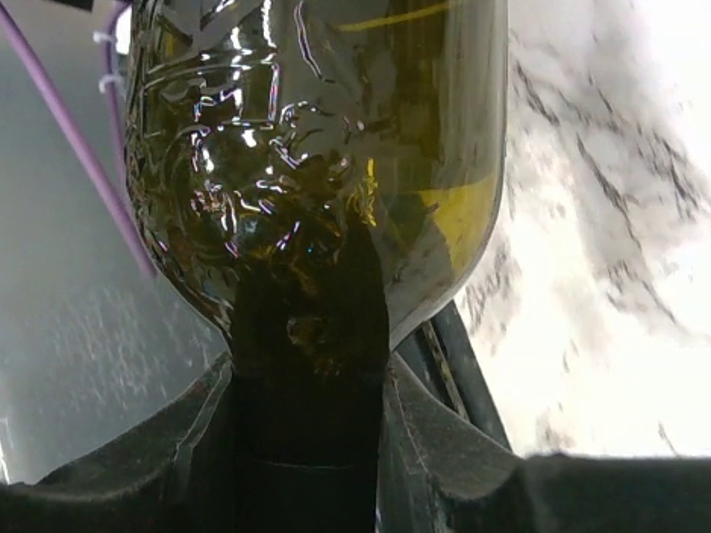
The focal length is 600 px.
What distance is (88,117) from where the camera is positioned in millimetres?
444

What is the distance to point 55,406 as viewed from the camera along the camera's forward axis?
19.86 inches

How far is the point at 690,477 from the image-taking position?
0.03 meters

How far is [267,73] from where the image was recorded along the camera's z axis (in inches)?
3.59

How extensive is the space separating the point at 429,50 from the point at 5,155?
55.8cm

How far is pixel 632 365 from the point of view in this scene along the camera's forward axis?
223 mm

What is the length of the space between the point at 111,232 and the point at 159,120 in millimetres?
367

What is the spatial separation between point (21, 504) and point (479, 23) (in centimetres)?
9.4

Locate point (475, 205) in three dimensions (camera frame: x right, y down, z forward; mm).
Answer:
(21, -11, 105)

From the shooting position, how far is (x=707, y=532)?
3.1cm

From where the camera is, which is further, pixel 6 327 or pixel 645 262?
pixel 6 327

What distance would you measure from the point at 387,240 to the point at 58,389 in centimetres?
49.1

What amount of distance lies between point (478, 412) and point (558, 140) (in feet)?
0.40

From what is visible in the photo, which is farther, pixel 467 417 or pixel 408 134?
pixel 467 417

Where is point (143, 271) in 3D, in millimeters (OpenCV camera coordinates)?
(-148, 4, 411)

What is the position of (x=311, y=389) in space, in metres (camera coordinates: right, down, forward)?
(-0.008, 0.023, 0.108)

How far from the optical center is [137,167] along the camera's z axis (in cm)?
10.6

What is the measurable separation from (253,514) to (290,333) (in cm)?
3.7

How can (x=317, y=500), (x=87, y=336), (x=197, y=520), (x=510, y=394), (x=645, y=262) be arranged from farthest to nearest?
(x=87, y=336)
(x=510, y=394)
(x=645, y=262)
(x=317, y=500)
(x=197, y=520)

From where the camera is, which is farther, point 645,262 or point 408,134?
point 645,262

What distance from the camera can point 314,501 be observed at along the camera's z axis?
0.11 m

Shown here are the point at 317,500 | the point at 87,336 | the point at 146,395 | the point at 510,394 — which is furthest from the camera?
the point at 87,336

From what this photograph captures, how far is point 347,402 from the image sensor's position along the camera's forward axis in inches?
4.32
